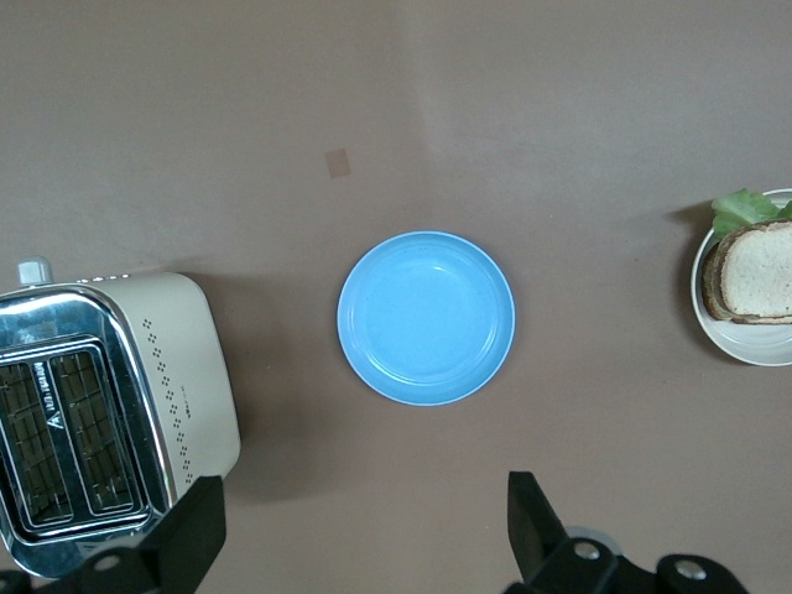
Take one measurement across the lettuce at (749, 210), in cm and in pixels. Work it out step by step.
Physical size ≈ 3.7 cm
Opposite edges: (743, 190), (754, 223)
Size in pixels = √((754 - 743)² + (223 - 190)²) = 35 px
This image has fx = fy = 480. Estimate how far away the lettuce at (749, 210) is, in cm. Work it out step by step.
Distance = focal length · physical size / size in pixels = 480 · 3.7 / 35 = 50.7 cm
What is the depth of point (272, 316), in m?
0.563
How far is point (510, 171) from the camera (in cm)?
54.1
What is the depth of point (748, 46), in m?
0.524
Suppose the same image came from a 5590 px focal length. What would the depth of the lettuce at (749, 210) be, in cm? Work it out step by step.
Distance = focal length · physical size / size in pixels = 5590 · 3.7 / 35 = 590.9 cm
